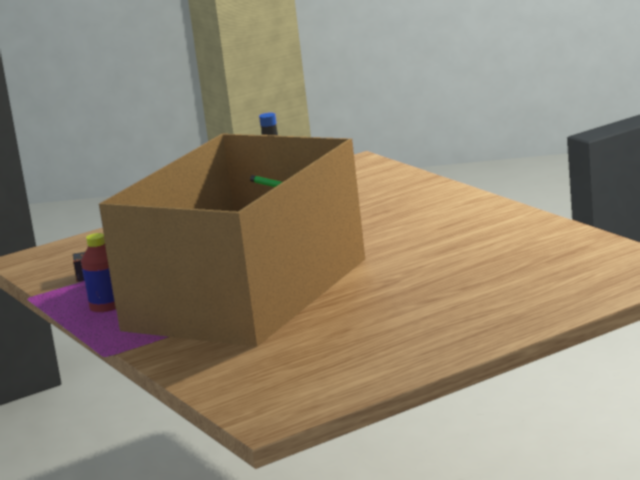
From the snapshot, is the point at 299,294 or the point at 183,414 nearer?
the point at 183,414

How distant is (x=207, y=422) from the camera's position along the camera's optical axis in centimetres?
223.6

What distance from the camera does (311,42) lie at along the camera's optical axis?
5.183m

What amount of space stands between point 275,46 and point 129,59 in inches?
19.42

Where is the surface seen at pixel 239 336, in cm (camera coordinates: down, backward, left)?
(15.0, -246.6, 12.5)

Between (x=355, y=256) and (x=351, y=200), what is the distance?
0.100 m

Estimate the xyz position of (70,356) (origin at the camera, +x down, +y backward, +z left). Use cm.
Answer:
(30.2, -411.3, 64.7)

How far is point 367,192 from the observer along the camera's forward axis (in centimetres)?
311.8

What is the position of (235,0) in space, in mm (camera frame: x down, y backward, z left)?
(-759, -5025, 268)

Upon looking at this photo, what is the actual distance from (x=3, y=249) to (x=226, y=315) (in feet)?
4.756

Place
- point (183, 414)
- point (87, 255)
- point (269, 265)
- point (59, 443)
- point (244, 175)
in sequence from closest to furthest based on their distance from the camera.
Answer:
point (183, 414), point (269, 265), point (87, 255), point (244, 175), point (59, 443)

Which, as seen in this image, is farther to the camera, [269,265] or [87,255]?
[87,255]

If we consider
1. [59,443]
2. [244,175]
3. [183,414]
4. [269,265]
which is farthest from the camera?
[59,443]

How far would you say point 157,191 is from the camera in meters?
2.641

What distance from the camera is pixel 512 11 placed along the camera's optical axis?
16.794 ft

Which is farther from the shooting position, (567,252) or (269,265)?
(567,252)

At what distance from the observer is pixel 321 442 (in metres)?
2.184

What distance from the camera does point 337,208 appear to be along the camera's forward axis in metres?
2.661

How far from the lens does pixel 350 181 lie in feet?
8.848

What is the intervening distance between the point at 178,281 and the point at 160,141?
2882mm

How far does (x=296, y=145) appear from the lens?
2745 millimetres

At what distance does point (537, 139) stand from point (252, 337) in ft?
9.729

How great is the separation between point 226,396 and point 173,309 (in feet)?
0.853
